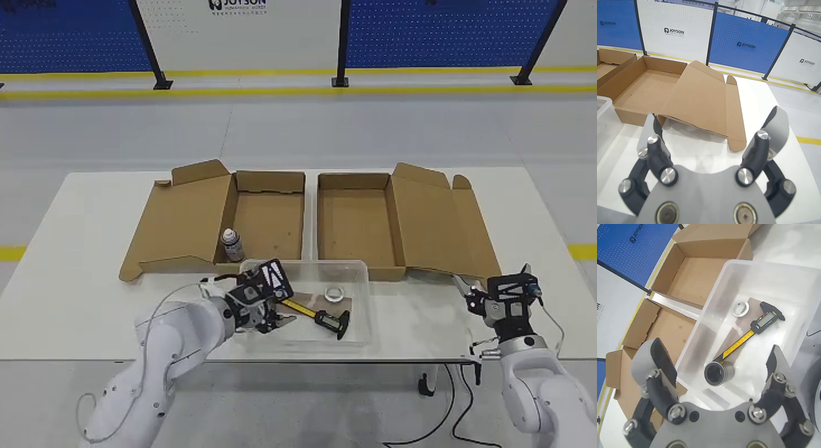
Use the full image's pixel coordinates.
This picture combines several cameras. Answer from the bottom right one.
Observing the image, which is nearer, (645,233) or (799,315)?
(799,315)

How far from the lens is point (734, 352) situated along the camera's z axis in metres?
0.285

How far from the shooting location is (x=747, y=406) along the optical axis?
0.061m

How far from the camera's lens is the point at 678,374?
9.57 inches

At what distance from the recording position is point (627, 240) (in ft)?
5.539

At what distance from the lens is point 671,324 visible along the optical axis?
1.401 feet

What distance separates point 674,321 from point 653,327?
119 mm

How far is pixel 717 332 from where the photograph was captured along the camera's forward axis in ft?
1.056

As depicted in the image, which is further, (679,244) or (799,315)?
(679,244)

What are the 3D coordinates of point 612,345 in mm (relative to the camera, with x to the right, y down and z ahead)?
(-1811, 170, 2072)

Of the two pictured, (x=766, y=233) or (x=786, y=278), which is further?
(x=766, y=233)

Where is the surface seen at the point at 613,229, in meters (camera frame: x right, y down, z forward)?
(-1.396, -1.549, 1.501)

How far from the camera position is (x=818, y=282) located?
0.159 metres

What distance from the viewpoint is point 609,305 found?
6.063 feet

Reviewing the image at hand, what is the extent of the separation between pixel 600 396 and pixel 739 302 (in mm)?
3288

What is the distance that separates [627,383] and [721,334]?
1.361 ft

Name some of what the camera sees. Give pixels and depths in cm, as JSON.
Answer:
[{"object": "bearing", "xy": [719, 373], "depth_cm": 22.5}, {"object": "bin", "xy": [709, 305], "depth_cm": 25.2}]

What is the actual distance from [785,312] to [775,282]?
0.240 ft
